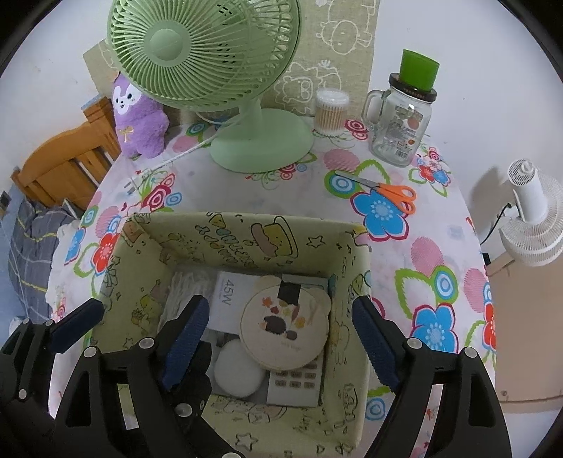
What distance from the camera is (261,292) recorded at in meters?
0.178

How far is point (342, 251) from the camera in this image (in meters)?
0.161

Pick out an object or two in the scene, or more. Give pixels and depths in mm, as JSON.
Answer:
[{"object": "yellow cartoon-print fabric bin", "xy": [242, 242], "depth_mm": 169}, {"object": "cotton-swab tub", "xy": [330, 111], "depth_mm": 296}, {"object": "green desk fan", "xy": [225, 70], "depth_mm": 141}, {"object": "purple plush", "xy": [135, 112], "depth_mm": 271}, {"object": "round cream hedgehog case", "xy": [285, 326], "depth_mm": 165}, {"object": "white round puck", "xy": [238, 370], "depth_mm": 162}]

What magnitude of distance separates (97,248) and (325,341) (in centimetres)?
35.3

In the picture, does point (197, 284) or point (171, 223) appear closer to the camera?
point (171, 223)

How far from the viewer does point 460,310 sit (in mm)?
188

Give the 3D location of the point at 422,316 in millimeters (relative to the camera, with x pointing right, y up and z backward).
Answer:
(158, -84, -193)

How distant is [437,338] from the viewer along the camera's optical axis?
0.178m

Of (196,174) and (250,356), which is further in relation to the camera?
(196,174)

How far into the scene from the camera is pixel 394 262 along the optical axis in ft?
0.742

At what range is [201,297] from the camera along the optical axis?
104 mm

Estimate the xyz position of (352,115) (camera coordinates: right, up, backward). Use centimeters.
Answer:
(14.5, 25.3, -36.8)

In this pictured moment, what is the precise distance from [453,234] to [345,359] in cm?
25.4

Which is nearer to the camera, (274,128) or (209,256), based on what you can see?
(209,256)

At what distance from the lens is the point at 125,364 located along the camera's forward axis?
5.8cm

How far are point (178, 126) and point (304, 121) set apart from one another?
278 millimetres

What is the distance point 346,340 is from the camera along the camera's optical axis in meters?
0.124

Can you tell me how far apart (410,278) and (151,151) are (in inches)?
18.47
